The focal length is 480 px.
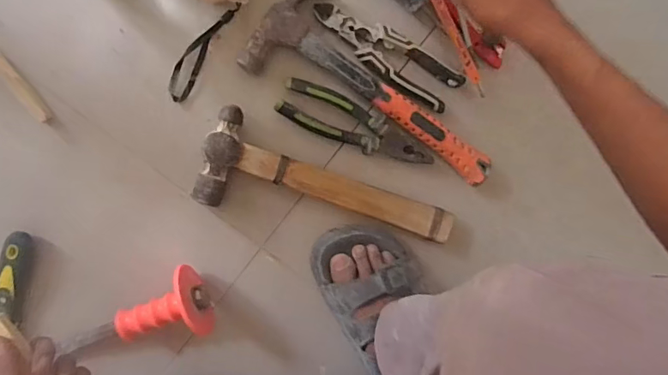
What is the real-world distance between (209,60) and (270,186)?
15.7cm

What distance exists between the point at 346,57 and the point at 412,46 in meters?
0.080

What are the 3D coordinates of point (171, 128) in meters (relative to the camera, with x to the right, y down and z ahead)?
(-0.182, -0.065, 0.523)

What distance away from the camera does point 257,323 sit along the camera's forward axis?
568mm

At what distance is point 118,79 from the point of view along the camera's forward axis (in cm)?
50.5

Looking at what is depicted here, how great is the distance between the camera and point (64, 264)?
511 millimetres

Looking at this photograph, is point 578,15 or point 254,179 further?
point 578,15

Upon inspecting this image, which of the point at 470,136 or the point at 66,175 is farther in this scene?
the point at 470,136

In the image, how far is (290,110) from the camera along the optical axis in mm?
531

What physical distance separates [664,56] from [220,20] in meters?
0.611

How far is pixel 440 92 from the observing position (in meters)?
0.570

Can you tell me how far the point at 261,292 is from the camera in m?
0.568

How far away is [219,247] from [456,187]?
0.297 metres

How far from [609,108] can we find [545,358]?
1.003 feet

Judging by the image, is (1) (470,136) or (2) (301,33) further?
(1) (470,136)

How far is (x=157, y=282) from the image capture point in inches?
21.17

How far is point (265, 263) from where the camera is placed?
22.31 inches

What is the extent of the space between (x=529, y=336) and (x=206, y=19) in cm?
47.3

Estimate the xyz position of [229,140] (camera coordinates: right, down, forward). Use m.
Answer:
(-0.111, -0.050, 0.503)

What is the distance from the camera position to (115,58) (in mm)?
504

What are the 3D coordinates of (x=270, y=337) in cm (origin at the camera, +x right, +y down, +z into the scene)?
(-7.6, 17.9, 56.9)
